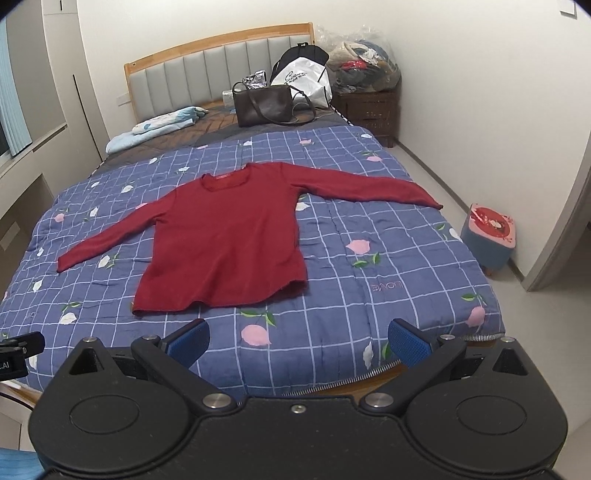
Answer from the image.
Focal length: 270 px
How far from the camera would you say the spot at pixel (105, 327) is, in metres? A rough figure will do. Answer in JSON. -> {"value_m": 0.48}
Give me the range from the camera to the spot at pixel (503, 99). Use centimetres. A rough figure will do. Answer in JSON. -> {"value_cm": 91}
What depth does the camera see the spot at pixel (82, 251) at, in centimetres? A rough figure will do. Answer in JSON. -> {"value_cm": 67}
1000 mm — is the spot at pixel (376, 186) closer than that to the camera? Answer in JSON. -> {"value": true}
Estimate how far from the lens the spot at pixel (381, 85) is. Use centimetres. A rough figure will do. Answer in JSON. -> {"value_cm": 180}
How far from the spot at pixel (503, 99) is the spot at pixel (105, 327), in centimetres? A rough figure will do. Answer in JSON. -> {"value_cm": 175}
